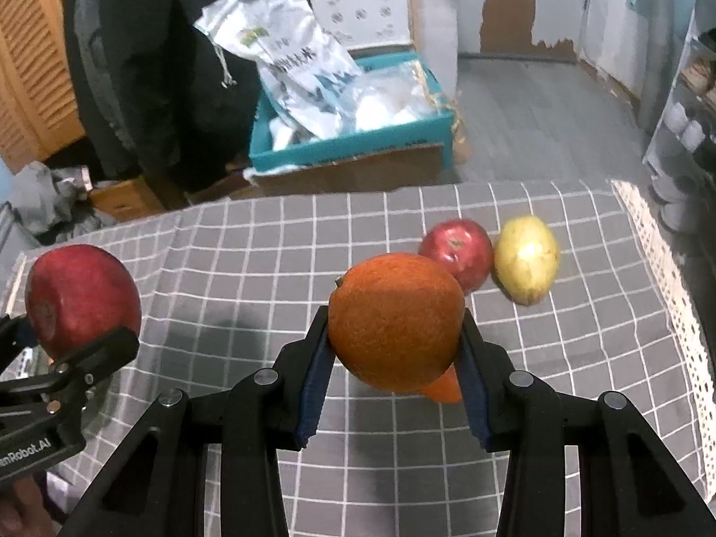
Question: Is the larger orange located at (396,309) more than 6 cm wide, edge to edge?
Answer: no

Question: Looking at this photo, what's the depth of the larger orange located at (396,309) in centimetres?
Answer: Close to 8.9 cm.

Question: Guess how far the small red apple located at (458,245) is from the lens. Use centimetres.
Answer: It's roughly 27.6 cm from the lens.

